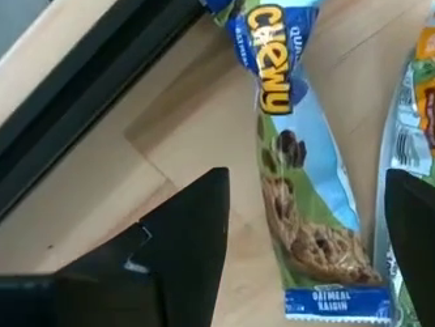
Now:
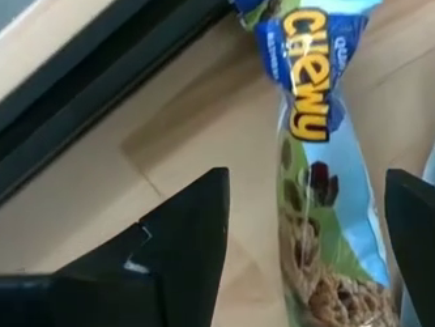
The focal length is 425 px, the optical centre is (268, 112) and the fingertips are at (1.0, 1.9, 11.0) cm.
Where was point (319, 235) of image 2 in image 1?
[293, 191]
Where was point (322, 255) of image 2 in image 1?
[298, 208]
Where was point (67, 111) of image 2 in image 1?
[74, 110]
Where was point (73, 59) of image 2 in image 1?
[77, 64]
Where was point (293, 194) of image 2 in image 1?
[269, 159]
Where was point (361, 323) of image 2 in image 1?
[336, 262]
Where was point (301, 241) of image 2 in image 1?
[279, 198]
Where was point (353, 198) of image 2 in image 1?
[321, 159]
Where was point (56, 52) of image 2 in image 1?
[61, 61]
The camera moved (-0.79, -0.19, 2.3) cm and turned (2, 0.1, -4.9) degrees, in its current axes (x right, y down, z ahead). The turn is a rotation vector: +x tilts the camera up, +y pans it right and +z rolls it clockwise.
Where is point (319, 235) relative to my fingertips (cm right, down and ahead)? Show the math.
Same point in image 1: (293, 191)
Lens distortion: small
Without the rotation = (293, 191) rotated by (-2, -0.1, 4.9) degrees = (285, 208)
Disparity in x = 285 - 319 = -34 px
Pixels from centre = 285 - 268 = 17 px
Depth = (focal length * move right - pixels from centre * move ahead) / disparity = (425 * (-0.79) - 17 * 2.3) / (-34) = (-335.75 - 39.1) / (-34) = -374.85 / (-34) = 11.0 cm
Right of the camera = (x - centre x) * depth / focal length = (319 - 268) * 11.0 / 425 = 1.3 cm
Down from the camera = (y - centre y) * depth / focal length = (235 - 112) * 11.0 / 425 = 3.2 cm
Offset = (right, down, depth) - fingertips = (1.3, 3.2, 11.0) - (1.0, 1.9, 11.0) = (0.3, 1.3, 0.0) cm
Between the fingers? maybe
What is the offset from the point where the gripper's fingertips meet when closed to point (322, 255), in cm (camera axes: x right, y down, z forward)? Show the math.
Same point in image 1: (298, 208)
Lens distortion: small
Without the rotation = (298, 208) rotated by (-2, -0.1, 4.9) degrees = (288, 226)
Disparity in x = 288 - 322 = -34 px
Pixels from centre = 288 - 268 = 20 px
Depth = (focal length * move right - pixels from centre * move ahead) / disparity = (425 * (-0.79) - 20 * 2.3) / (-34) = (-335.75 - 46) / (-34) = -381.75 / (-34) = 11.2 cm
Right of the camera = (x - centre x) * depth / focal length = (322 - 268) * 11.2 / 425 = 1.4 cm
Down from the camera = (y - centre y) * depth / focal length = (255 - 112) * 11.2 / 425 = 3.8 cm
Offset = (right, down, depth) - fingertips = (1.4, 3.8, 11.2) - (1.0, 1.9, 11.0) = (0.4, 1.9, 0.2) cm
Between the fingers? no
